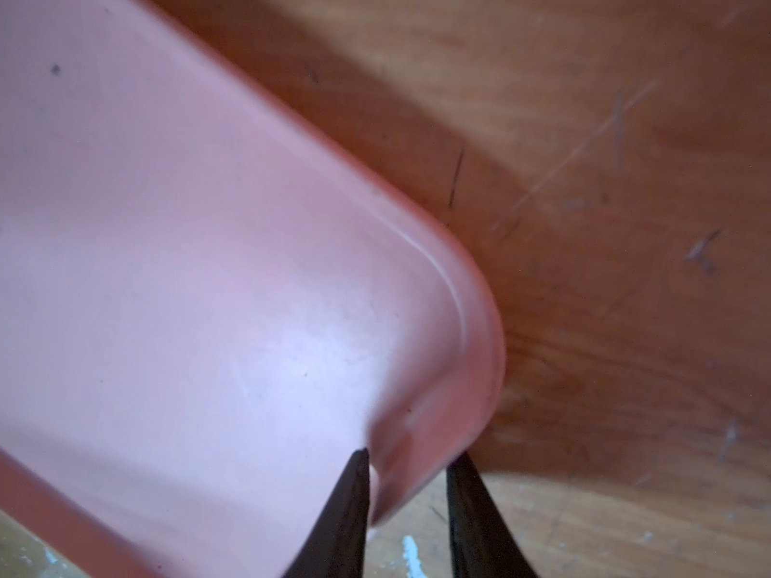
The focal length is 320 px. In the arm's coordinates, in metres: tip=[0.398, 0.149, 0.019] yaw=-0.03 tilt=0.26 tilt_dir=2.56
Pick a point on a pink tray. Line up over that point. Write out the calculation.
Pink tray: pixel (222, 316)
Spot straight below the gripper: (412, 466)
Gap right in the picture: about -0.054 m
Gap up in the picture: about 0.040 m
Picture right, in the arm's axes = (cos(yaw), sin(yaw)) = (cos(-0.03), sin(-0.03)) = (1.000, -0.030)
Picture up, in the arm's axes = (-sin(yaw), cos(yaw)) = (0.030, 1.000)
Move = gap right * picture right + gap up * picture up = -0.054 * (1.000, -0.030) + 0.040 * (0.030, 1.000) = (-0.053, 0.042) m
New position = tip + move = (0.398, 0.149) + (-0.053, 0.042) = (0.345, 0.191) m
Distance to move = sqrt((-0.053)^2 + 0.042^2) = 0.068 m
Lined up to begin with (within 0.02 m)? 0.068 >= 0.02, so no
